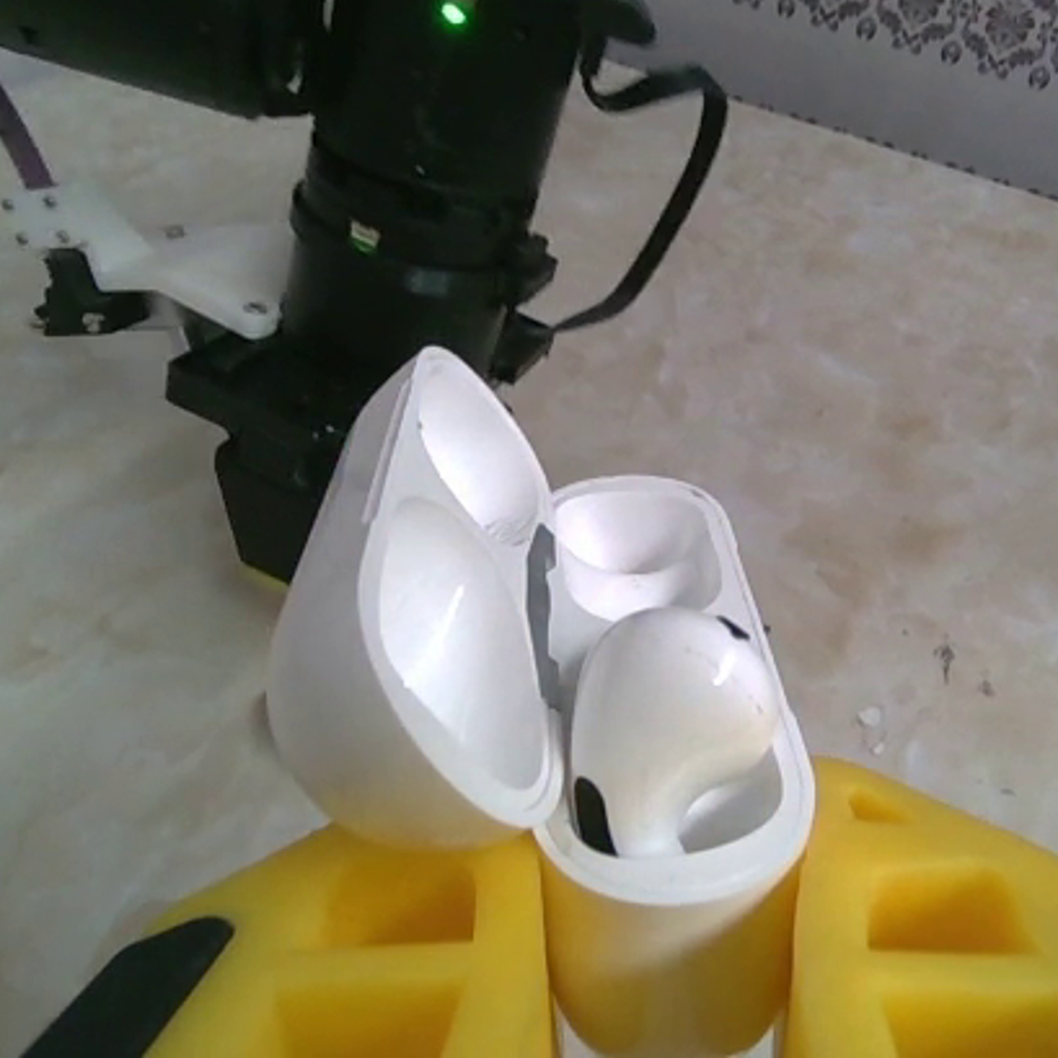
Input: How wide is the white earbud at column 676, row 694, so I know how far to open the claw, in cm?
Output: ~1.4 centimetres
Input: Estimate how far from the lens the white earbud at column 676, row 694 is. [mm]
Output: ~71 millimetres
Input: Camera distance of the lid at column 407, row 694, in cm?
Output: ~6.1 centimetres
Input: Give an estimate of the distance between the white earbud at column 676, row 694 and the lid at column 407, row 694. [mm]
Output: ~19 millimetres
